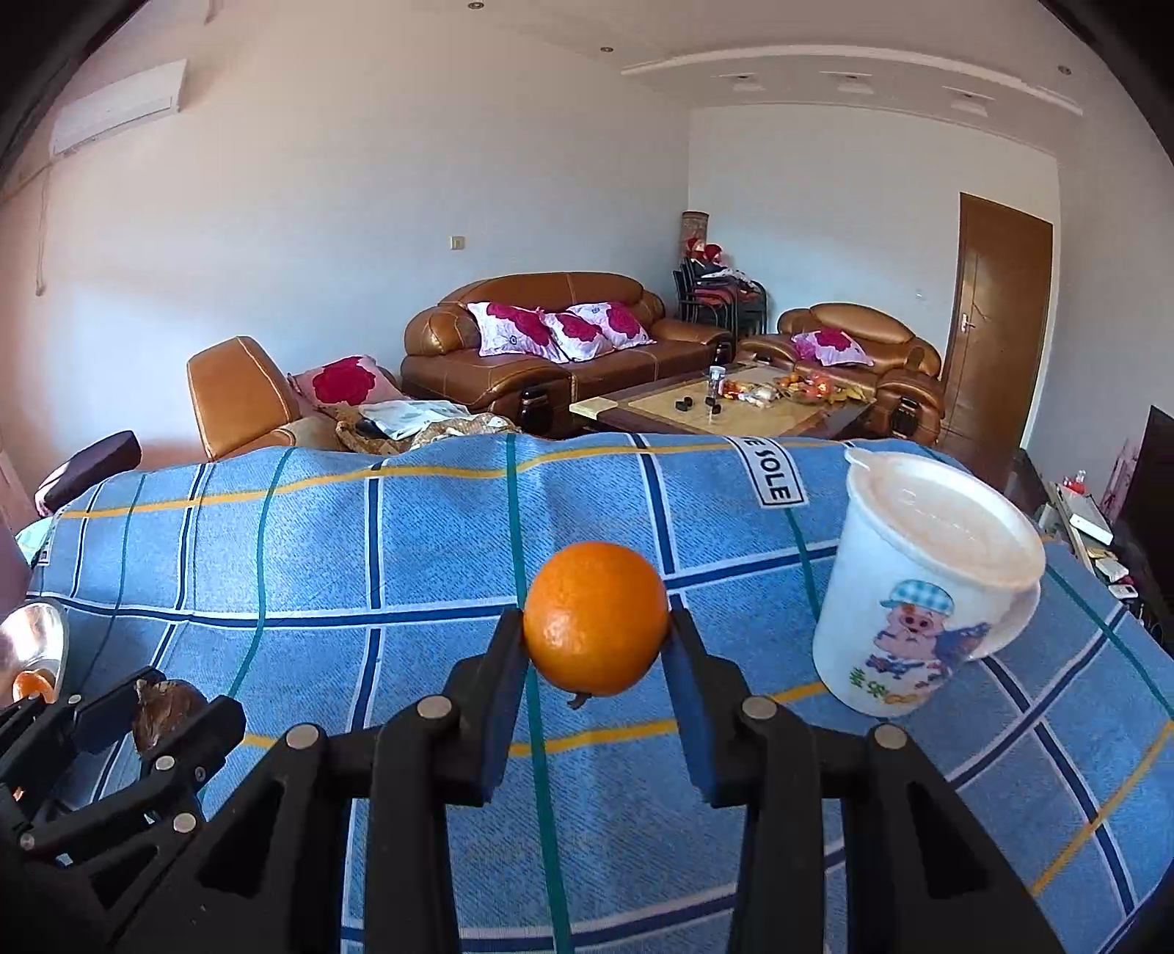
**Question:** Which way should a wrist camera swing, right or left, to re-center its view from the orange at [596, 604] to the mug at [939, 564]?
**Answer:** right

**Question:** If a line-scan sensor read this frame column by column starting from the right edge, which would it capture first, the mug or the orange at [596, 604]?
**Answer:** the mug

